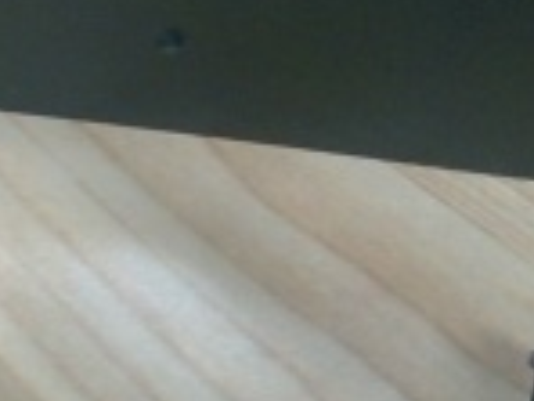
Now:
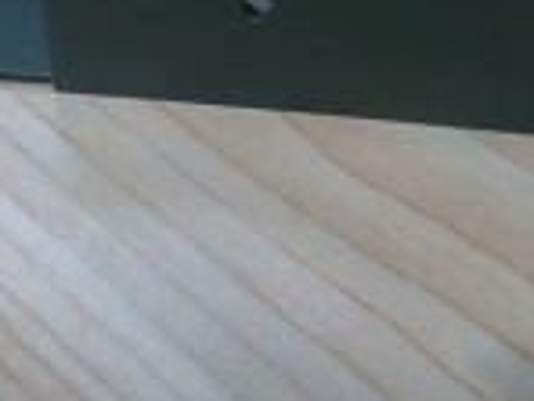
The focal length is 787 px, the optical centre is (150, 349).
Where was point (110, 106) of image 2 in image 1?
[31, 126]
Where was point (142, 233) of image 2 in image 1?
[51, 265]
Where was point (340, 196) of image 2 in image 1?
[256, 232]
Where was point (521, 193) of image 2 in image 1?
[441, 234]
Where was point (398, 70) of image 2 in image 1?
[321, 103]
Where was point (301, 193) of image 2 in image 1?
[216, 227]
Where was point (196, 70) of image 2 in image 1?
[116, 94]
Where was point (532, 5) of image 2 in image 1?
[452, 49]
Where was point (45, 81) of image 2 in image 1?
out of view
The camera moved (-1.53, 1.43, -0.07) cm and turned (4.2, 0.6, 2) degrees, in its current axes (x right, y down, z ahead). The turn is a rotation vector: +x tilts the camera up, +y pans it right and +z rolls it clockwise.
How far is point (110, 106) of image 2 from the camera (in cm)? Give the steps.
Same point in image 1: (31, 126)
Lens distortion: small
Without the rotation = (31, 126) rotated by (-4.2, -0.6, -2) degrees = (18, 191)
Parallax in x = 18 - 110 = -92 px
Pixels from centre = 18 - 150 = -132 px
Depth = (focal length × move right - pixels from centre × move ahead) / parallax = (787 × (-1.53) - (-132) × (-0.07)) / (-92) = (-1204.11 - 9.24) / (-92) = -1213.35 / (-92) = 13.2 cm
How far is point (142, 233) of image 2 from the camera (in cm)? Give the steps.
Same point in image 1: (51, 265)
Lens distortion: small
Without the rotation = (51, 265) rotated by (-4.2, -0.6, -2) degrees = (41, 327)
Parallax in x = 41 - 142 = -101 px
Pixels from centre = 41 - 150 = -109 px
Depth = (focal length × move right - pixels from centre × move ahead) / parallax = (787 × (-1.53) - (-109) × (-0.07)) / (-101) = (-1204.11 - 7.63) / (-101) = -1211.74 / (-101) = 12.0 cm
